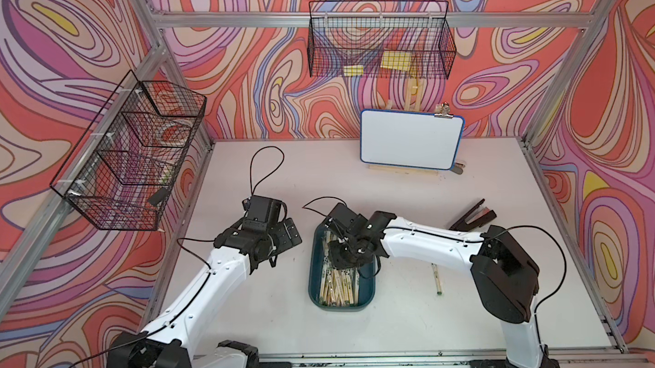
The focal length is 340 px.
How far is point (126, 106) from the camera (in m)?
0.785
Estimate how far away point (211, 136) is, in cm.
124.9
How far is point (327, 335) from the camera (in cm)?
83.4
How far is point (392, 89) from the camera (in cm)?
111.5
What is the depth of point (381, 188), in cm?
110.1
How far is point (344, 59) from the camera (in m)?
1.022
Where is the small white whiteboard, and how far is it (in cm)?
(417, 139), 99.9 cm
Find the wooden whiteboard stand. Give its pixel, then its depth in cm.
(413, 95), 93.6 cm
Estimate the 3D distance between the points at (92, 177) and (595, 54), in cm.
126.6
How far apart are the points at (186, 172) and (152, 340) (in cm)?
81.1
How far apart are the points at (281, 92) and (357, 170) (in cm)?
36.1
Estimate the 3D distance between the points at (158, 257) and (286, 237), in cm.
46.9
